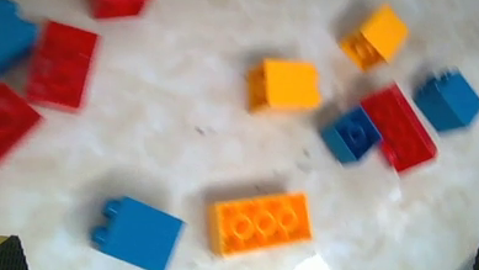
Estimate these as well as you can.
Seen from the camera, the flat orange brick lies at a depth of 31 cm.
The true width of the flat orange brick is 3 cm.
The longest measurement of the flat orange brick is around 7 cm.
